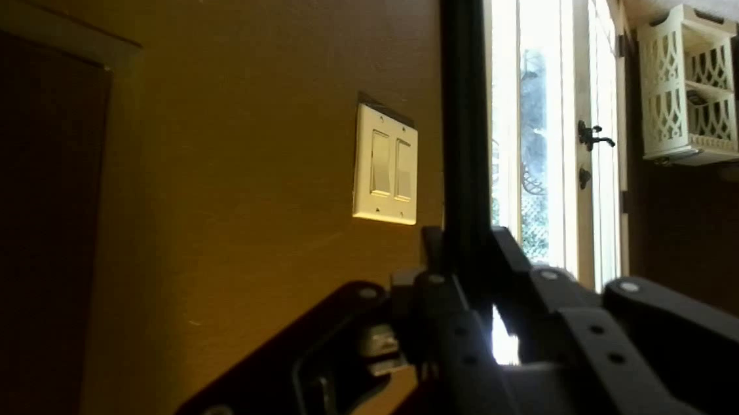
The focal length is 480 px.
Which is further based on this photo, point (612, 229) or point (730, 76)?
point (730, 76)

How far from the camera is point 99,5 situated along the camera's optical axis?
0.908 ft

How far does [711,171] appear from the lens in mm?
3106

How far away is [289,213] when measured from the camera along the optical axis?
0.41m

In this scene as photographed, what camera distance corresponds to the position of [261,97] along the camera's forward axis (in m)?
0.38

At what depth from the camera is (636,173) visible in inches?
98.57

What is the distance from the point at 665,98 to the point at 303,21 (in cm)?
265.4

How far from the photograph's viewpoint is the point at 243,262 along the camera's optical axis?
14.31 inches

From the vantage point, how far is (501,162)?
93.4cm

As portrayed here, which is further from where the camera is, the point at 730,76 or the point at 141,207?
the point at 730,76

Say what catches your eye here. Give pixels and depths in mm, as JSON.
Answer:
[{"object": "dark pole", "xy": [465, 107], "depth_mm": 148}]

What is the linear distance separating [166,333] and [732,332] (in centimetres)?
30.0

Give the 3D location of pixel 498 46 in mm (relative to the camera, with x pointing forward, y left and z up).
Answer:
(917, -249, 310)

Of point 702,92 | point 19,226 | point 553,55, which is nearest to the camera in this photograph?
point 19,226

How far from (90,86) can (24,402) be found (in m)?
0.17

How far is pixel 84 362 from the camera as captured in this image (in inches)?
10.63

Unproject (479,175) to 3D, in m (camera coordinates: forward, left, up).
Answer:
(0.150, -0.034, 0.010)

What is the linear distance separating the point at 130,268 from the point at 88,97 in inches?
3.99
